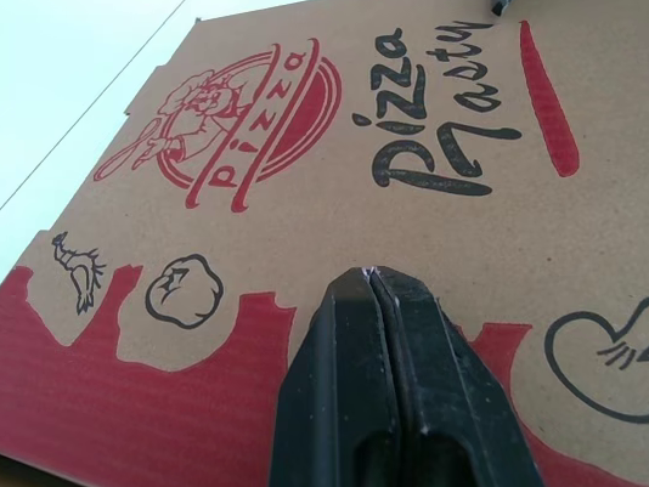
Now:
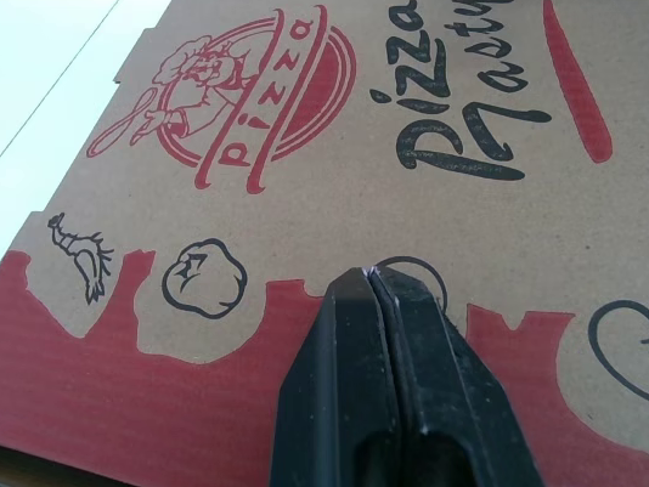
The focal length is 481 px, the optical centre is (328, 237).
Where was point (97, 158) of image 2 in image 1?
[102, 182]
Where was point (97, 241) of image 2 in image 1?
[93, 256]
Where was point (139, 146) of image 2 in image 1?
[139, 170]
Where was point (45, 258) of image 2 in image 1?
[45, 272]
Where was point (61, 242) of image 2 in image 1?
[61, 258]
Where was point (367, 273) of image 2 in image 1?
on the gripper
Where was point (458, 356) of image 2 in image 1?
on the gripper
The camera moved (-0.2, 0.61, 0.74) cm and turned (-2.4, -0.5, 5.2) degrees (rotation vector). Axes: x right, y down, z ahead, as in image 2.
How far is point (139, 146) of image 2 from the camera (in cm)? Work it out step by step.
Match in image 1: (139, 170)
Lens distortion: small
Without the rotation = (139, 170) rotated by (2.4, 0.5, -5.2) degrees = (136, 167)
Disparity in y = 167 − 146 = 21 px
Pixels from centre = 167 − 237 = -70 px
Depth = (focal length × move down − pixels from centre × move ahead) / disparity = (481 × 0.61 − (-70) × 0.74) / 21 = (293.41 − (-51.8)) / 21 = 345.21 / 21 = 16.4 cm
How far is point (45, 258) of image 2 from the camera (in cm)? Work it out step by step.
Match in image 1: (45, 272)
Lens distortion: small
Without the rotation = (45, 272) rotated by (2.4, 0.5, -5.2) degrees = (55, 277)
Disparity in y = 277 − 258 = 19 px
Pixels from centre = 277 − 237 = 40 px
Depth = (focal length × move down − pixels from centre × move ahead) / disparity = (481 × 0.61 − 40 × 0.74) / 19 = (293.41 − 29.6) / 19 = 263.81 / 19 = 13.9 cm
